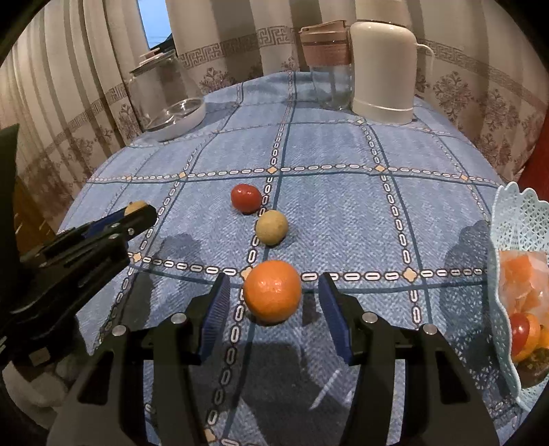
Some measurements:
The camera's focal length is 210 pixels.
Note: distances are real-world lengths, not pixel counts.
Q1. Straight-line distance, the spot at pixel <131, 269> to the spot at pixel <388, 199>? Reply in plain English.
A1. Going straight from the spot at pixel <131, 269> to the spot at pixel <388, 199> covers 26.9 cm.

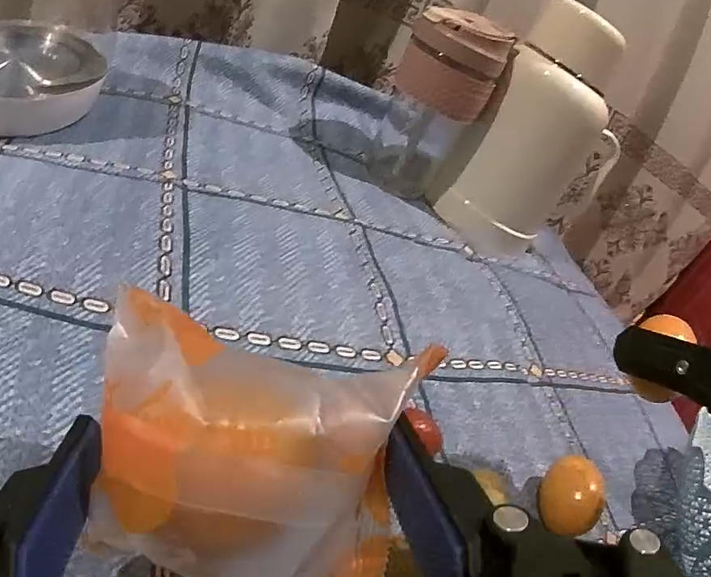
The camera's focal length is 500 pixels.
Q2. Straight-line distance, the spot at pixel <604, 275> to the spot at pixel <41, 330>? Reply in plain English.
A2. Going straight from the spot at pixel <604, 275> to the spot at pixel <41, 330> covers 92.3 cm.

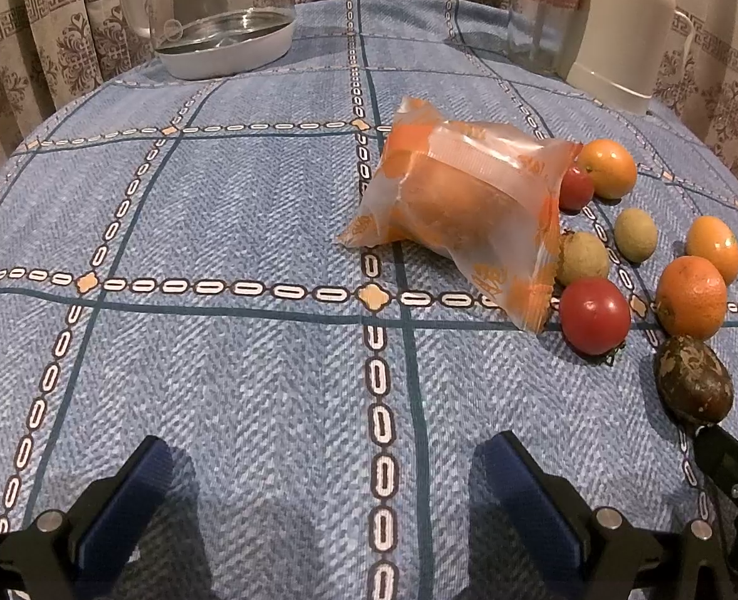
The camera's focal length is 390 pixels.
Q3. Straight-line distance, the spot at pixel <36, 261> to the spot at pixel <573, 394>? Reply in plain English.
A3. Going straight from the spot at pixel <36, 261> to the spot at pixel <573, 394> covers 24.5 cm.

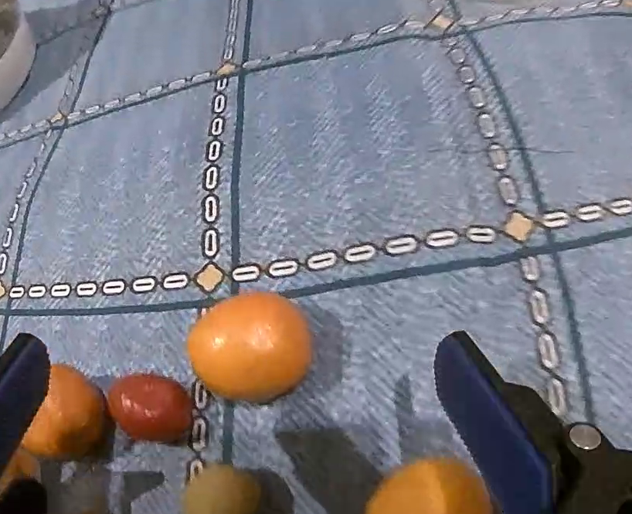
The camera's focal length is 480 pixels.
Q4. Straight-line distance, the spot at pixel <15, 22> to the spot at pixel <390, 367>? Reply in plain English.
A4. Going straight from the spot at pixel <15, 22> to the spot at pixel <390, 367> covers 39.9 cm.

